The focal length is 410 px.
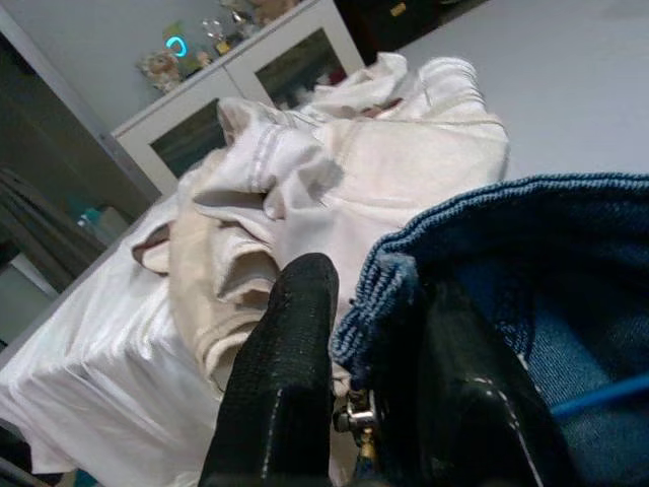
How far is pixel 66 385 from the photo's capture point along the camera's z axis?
0.446m

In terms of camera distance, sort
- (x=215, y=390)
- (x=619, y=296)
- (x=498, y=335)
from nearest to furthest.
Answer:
(x=498, y=335), (x=619, y=296), (x=215, y=390)

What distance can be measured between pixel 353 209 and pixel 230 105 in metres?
0.197

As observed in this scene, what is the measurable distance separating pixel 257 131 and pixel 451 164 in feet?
0.482

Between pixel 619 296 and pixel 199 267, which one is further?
pixel 199 267

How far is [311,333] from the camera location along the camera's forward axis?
6.5 centimetres

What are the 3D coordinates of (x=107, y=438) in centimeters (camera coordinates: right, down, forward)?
(-25.5, 22.7, 47.7)

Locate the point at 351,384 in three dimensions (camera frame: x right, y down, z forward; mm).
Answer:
(4, 25, 75)

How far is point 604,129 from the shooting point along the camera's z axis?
270 mm

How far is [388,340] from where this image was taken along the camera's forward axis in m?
0.073

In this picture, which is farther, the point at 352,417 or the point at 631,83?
the point at 631,83

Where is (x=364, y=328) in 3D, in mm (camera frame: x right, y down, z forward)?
(6, 15, 71)

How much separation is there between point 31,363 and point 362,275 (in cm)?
56.2

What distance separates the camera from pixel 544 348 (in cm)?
10.2

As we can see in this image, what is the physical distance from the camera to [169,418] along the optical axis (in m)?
0.425

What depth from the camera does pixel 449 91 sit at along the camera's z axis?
1.221 feet

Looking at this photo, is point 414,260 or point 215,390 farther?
point 215,390

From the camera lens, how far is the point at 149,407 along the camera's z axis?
16.64 inches

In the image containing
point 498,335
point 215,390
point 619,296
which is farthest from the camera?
point 215,390

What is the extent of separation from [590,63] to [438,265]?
37.7cm

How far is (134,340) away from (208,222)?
155 mm

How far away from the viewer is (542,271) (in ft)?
0.328

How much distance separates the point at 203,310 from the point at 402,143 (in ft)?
0.638
